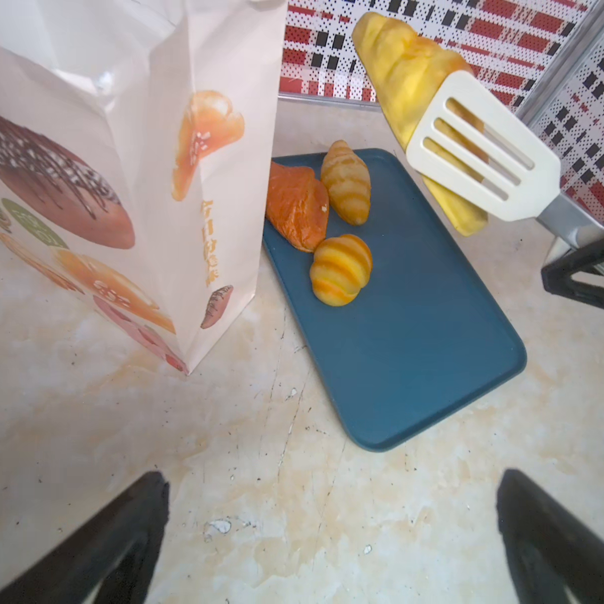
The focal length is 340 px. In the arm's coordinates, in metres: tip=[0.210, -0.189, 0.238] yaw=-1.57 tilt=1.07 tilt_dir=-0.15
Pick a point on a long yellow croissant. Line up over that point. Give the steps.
Long yellow croissant: pixel (406, 88)
Where the gripper would land: (255, 524)
Gap right in the picture ≈ 0.046 m
Gap up in the picture ≈ 0.200 m
Picture right, in the arm's axes = (cos(yaw), sin(yaw)) = (cos(-1.57), sin(-1.57)) = (0.001, -1.000)
Picture up, in the arm's axes = (-sin(yaw), cos(yaw)) = (1.000, 0.001)
Move = gap right · picture right + gap up · picture up = 0.046 · (0.001, -1.000) + 0.200 · (1.000, 0.001) = (0.200, -0.046) m
New position = tip + move = (0.210, -0.189) + (0.200, -0.046) = (0.410, -0.235) m
Length of the move = √(0.200² + (-0.046)²) = 0.205 m
Already lined up (within 0.02 m)? 0.205 ≥ 0.02, so no
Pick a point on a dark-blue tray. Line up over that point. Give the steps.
Dark-blue tray: pixel (417, 340)
Where the gripper would land: (255, 524)
Gap right in the picture ≈ 0.169 m
Gap up in the picture ≈ 0.174 m
Picture right, in the arm's axes = (cos(yaw), sin(yaw)) = (cos(-1.57), sin(-1.57)) = (0.001, -1.000)
Picture up, in the arm's axes = (-sin(yaw), cos(yaw)) = (1.000, 0.001)
Move = gap right · picture right + gap up · picture up = 0.169 · (0.001, -1.000) + 0.174 · (1.000, 0.001) = (0.174, -0.169) m
New position = tip + move = (0.210, -0.189) + (0.174, -0.169) = (0.384, -0.358) m
Length of the move = √(0.174² + (-0.169)²) = 0.243 m
Already lined up (within 0.02 m)? 0.243 ≥ 0.02, so no
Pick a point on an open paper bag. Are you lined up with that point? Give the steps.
Open paper bag: pixel (155, 104)
Where the gripper would land: (255, 524)
Gap right in the picture ≈ -0.070 m
Gap up in the picture ≈ 0.112 m
Picture right, in the arm's axes = (cos(yaw), sin(yaw)) = (cos(-1.57), sin(-1.57)) = (0.001, -1.000)
Picture up, in the arm's axes = (-sin(yaw), cos(yaw)) = (1.000, 0.001)
Move = gap right · picture right + gap up · picture up = -0.070 · (0.001, -1.000) + 0.112 · (1.000, 0.001) = (0.112, 0.070) m
New position = tip + move = (0.210, -0.189) + (0.112, 0.070) = (0.322, -0.119) m
Length of the move = √(0.112² + 0.070²) = 0.132 m
Lined up (within 0.02 m)? 0.132 ≥ 0.02, so no
